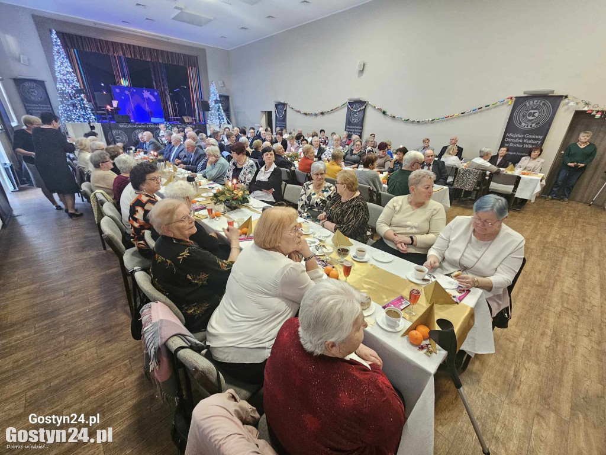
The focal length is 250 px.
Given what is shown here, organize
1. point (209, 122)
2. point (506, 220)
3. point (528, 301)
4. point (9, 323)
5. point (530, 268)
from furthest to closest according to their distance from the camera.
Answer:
point (209, 122) > point (506, 220) > point (530, 268) > point (528, 301) > point (9, 323)

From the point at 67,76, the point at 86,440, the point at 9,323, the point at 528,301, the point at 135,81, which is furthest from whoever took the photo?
the point at 135,81

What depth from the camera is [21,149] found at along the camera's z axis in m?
5.28

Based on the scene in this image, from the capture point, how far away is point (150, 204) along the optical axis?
7.80 ft

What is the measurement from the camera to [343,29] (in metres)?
8.68

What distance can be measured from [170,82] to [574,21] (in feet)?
46.6

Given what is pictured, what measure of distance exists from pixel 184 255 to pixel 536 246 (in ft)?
16.7

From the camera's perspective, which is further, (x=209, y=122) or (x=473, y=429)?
(x=209, y=122)

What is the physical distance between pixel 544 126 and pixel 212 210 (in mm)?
7578

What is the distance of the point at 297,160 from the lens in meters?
6.58

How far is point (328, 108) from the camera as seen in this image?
9.79m

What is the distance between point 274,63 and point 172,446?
1327 centimetres

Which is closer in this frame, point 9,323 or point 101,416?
point 101,416

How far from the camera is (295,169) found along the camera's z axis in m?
5.24

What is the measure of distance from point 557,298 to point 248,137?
1021cm

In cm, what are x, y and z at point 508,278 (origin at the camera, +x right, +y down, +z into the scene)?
(141, 35, 172)

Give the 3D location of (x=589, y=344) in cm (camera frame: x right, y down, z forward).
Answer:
(258, 105, 225)

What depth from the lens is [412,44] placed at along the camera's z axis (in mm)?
7270

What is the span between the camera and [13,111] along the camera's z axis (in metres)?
7.99

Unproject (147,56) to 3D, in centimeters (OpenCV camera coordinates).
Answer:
(-703, -773, 1128)

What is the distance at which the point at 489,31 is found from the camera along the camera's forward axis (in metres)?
6.04

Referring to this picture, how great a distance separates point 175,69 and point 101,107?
13.0 feet

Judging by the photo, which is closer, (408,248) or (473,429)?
(473,429)
